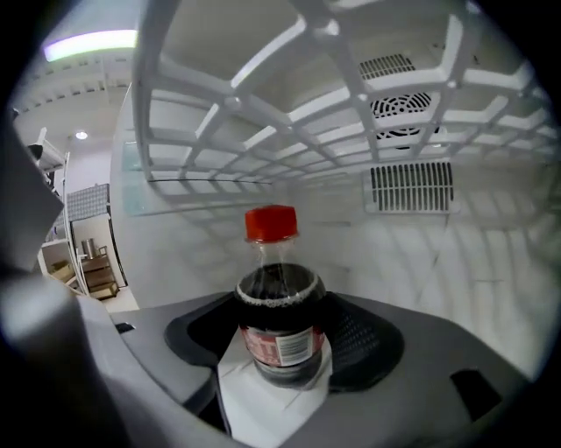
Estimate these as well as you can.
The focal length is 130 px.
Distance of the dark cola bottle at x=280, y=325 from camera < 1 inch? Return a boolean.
False
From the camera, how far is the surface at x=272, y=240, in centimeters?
7.1 centimeters from the camera.
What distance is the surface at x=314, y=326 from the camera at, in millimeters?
About 72 millimeters.
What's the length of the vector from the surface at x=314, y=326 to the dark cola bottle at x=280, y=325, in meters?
Around 0.024 meters, point to point.
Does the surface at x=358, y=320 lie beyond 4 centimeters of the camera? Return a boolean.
True
